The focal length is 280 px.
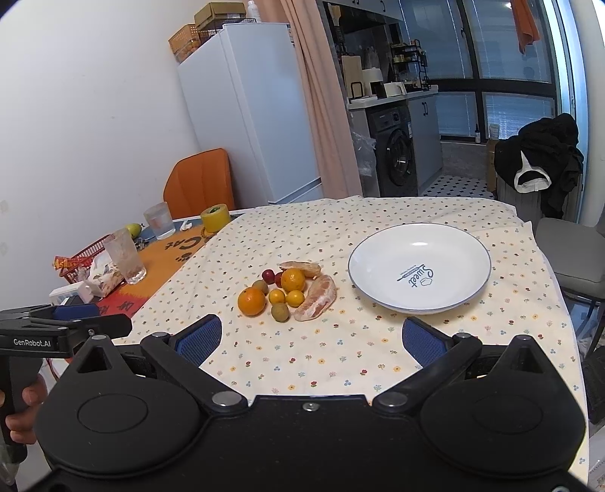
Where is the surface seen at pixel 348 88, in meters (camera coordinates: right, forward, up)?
(0.239, 1.596, 1.039)

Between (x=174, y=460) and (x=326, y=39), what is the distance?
1582 millimetres

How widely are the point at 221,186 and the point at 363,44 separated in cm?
218.5

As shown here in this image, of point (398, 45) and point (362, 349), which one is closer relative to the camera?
point (362, 349)

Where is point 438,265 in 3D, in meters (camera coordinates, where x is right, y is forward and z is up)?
(0.195, 0.401, -0.023)

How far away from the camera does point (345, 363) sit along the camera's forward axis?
30.4 centimetres

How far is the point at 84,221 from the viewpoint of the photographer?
1.059 m

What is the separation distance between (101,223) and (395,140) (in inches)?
75.95

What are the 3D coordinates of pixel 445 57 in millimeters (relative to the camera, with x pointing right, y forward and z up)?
(1327, 2073, 1901)

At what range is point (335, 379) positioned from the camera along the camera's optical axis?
289 mm

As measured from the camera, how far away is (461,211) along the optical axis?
1.728 ft

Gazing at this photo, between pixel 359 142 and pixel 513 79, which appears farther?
pixel 513 79

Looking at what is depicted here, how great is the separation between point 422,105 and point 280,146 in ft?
5.398

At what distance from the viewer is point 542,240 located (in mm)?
843

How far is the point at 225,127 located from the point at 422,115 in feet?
5.818

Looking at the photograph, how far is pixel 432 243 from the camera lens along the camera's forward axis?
43.2 cm

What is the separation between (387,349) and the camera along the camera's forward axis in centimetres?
30.6

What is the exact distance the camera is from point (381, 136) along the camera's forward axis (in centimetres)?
173.3

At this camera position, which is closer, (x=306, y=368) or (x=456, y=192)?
(x=306, y=368)

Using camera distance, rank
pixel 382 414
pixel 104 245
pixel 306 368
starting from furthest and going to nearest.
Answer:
pixel 104 245 > pixel 306 368 > pixel 382 414

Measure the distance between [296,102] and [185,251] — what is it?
0.926m

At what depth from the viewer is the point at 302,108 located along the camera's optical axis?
1.258 meters

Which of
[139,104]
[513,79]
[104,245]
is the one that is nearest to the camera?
[104,245]
